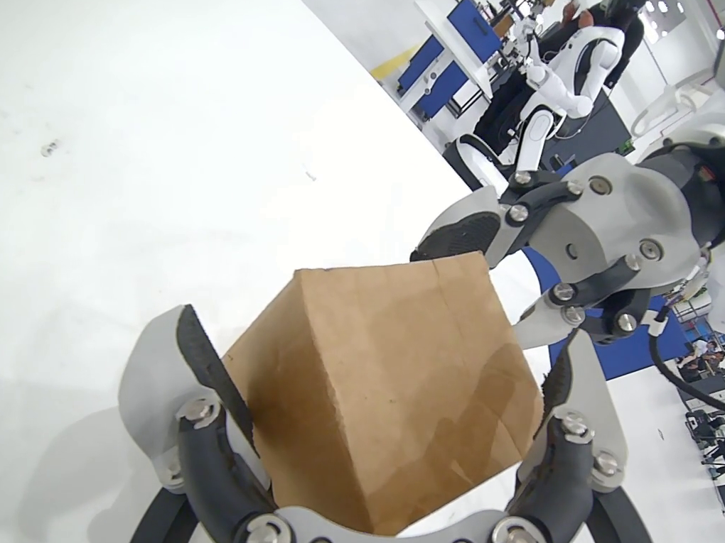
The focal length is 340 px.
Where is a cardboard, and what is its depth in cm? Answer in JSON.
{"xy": [388, 389], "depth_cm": 10.0}
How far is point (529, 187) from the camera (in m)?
0.17
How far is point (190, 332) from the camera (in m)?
0.09
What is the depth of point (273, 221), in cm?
21.9
